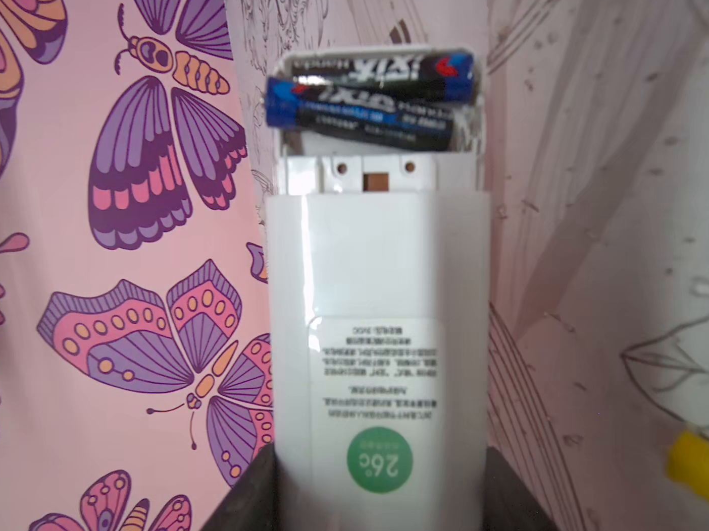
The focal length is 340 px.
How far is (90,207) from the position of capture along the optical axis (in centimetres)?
35.6

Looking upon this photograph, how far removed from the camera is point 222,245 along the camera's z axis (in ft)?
1.340

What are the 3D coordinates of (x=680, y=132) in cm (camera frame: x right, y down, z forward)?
(6.5, -2.5, 6.3)

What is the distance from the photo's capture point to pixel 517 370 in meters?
0.107

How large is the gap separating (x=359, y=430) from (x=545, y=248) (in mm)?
68

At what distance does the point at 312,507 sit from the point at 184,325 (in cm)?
36.3

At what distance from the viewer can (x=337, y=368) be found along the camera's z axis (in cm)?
7.9

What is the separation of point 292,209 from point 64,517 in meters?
0.472

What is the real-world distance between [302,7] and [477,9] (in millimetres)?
141

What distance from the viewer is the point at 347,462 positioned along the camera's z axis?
3.16 inches

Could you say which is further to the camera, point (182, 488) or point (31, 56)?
point (182, 488)

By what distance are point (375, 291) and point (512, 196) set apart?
0.177ft

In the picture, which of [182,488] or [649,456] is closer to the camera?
[649,456]

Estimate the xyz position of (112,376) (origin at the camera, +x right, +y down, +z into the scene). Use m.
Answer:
(-0.250, 0.109, 0.373)

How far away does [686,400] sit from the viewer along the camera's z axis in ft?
0.223

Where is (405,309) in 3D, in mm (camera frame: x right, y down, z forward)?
(11, 9, 76)

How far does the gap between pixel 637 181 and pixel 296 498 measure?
10.5 cm

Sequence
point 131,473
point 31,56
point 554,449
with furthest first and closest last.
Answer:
point 131,473
point 31,56
point 554,449

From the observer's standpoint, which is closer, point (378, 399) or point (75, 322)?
point (378, 399)

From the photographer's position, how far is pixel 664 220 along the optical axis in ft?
0.220

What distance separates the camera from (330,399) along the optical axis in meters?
0.080

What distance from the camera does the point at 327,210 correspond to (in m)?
0.078

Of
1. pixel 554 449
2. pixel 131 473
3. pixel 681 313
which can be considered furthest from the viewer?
pixel 131 473
